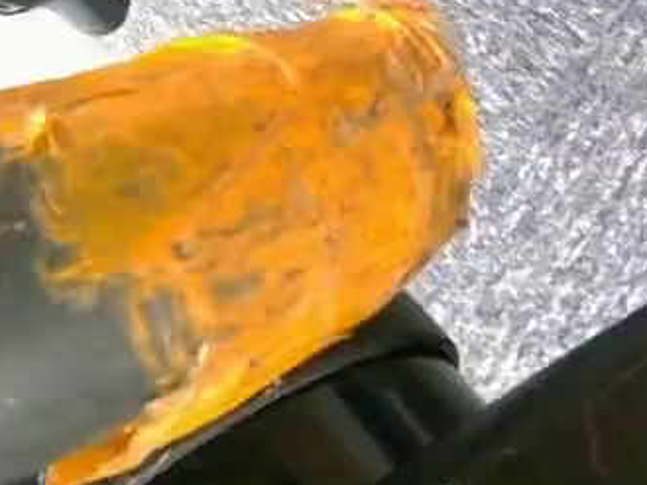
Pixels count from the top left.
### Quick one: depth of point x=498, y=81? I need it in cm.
Relative to the camera, point x=498, y=81 sits at a depth of 61.9 cm.

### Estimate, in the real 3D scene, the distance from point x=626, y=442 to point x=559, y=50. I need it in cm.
In the real scene, point x=626, y=442 and point x=559, y=50 are separated by 51.0 cm, point to point.

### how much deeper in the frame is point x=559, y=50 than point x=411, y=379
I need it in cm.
The extra depth of point x=559, y=50 over point x=411, y=379 is 44.8 cm.

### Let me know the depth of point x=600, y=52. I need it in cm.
Point x=600, y=52 is at a depth of 56.4 cm.

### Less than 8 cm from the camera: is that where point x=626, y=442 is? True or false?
False.

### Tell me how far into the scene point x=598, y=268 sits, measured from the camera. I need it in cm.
The z-distance from the camera to point x=598, y=268 is 59.7 cm.

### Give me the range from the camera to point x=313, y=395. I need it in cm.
Point x=313, y=395 appears at a camera distance of 12.2 cm.

